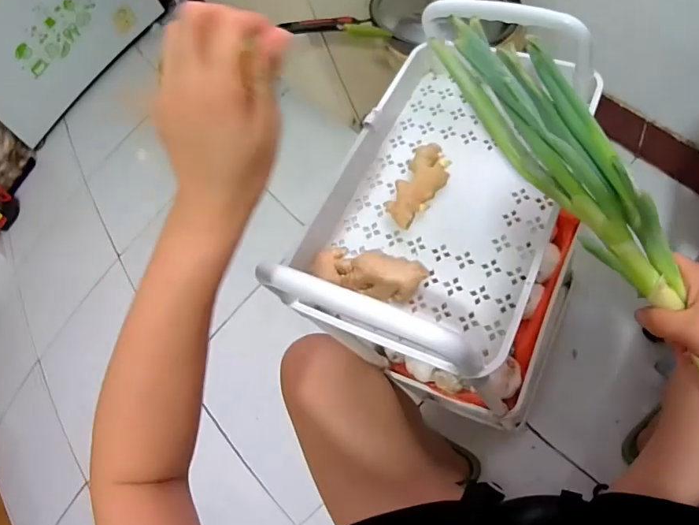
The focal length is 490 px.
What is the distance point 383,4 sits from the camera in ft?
2.997

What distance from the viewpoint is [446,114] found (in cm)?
52.9

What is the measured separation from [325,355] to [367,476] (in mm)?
157

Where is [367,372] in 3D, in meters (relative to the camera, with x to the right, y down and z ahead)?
(0.020, 0.135, 0.590)

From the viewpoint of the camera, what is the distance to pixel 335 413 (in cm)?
54.0

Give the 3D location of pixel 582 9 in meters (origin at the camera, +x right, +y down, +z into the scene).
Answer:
(0.460, -0.530, 0.821)

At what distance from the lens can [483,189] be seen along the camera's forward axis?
0.470 metres

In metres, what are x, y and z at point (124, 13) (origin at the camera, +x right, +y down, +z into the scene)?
(-1.084, -1.071, 1.820)

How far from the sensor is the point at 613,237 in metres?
0.333

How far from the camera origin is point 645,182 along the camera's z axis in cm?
97.1

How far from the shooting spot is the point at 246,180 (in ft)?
0.885

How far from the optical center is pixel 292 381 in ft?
1.968

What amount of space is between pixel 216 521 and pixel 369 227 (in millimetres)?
894

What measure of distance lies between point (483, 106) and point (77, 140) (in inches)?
81.70

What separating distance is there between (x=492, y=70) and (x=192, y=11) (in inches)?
9.25

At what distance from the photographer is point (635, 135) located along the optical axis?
3.199ft
